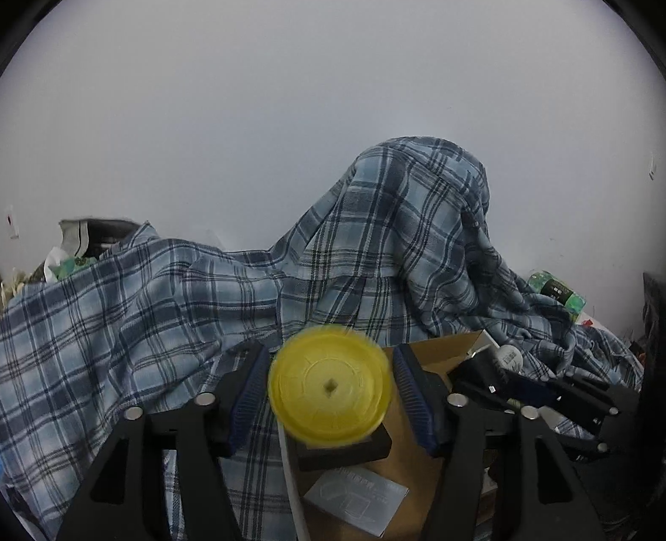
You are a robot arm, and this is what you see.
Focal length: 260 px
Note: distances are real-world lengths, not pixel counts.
distance the point at [471, 334] and the point at [238, 156]
Reply in plain English.
Answer: Straight-line distance, the point at [471, 334] to the point at [238, 156]: 372 mm.
Which of the point at [285, 420] and the point at [201, 316] is at the front, depth-wise? Use a full sentence.
Answer: Measured from the camera, the closer of the point at [285, 420] and the point at [201, 316] is the point at [285, 420].
For this image, determine the depth of the point at [471, 334]. Use a full sentence.
Answer: Relative to the camera, the point at [471, 334] sits at a depth of 262 mm.
Compare the depth of the point at [257, 219] and the point at [396, 173]. Which is farther? Use a full sentence.
Answer: Given the point at [257, 219] and the point at [396, 173], the farther one from the lens is the point at [257, 219].
From this vantage point, how far off is the point at [299, 263]? Use a full sentence.
Answer: The distance from the camera to the point at [299, 263] is 232 mm.
distance from camera to the point at [238, 156]? Use a full sentence.
Answer: From where the picture was taken, the point at [238, 156] is about 317 mm away.
